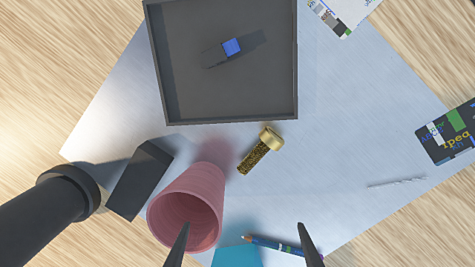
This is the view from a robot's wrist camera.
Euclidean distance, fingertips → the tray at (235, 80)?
Close to 6.6 in.
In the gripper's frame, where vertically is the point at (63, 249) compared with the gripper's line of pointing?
Nudge it 9.3 in down.
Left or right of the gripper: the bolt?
Should be right.
